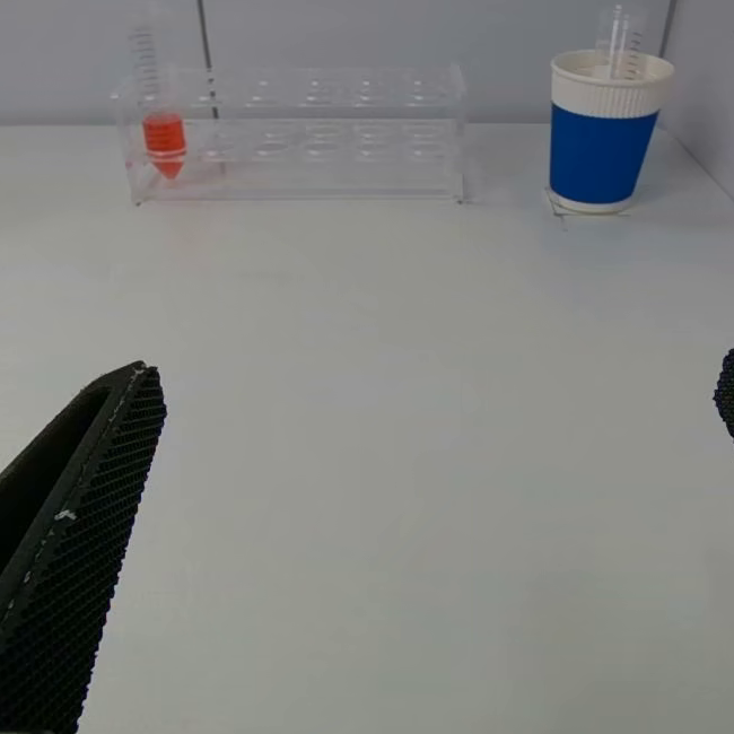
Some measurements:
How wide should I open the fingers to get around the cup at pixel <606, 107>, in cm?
6.3 centimetres
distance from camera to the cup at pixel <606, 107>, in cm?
45.3 centimetres
